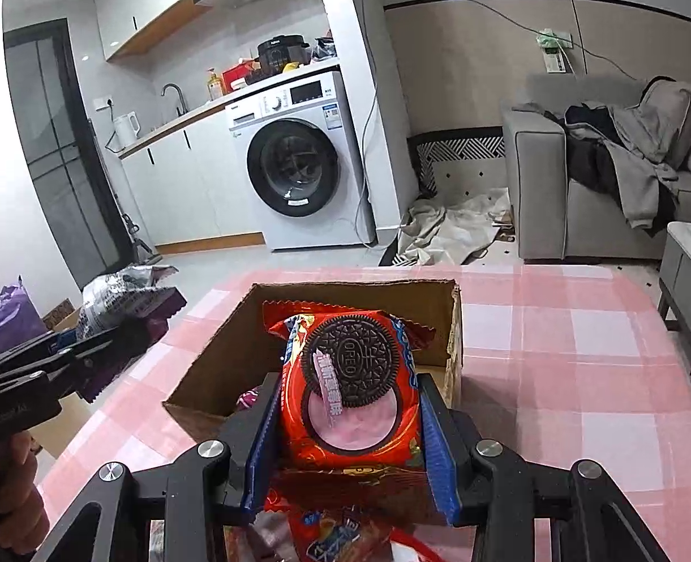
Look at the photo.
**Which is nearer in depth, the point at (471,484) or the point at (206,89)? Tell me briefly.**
That would be the point at (471,484).

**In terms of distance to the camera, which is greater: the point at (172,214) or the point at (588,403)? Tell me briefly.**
The point at (172,214) sits farther back.

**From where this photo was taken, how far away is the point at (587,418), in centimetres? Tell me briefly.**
Roughly 22.7 centimetres from the viewpoint.

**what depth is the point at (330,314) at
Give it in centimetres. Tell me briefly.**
12.9 centimetres or so.

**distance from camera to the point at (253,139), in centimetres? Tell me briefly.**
160.8 centimetres or so.

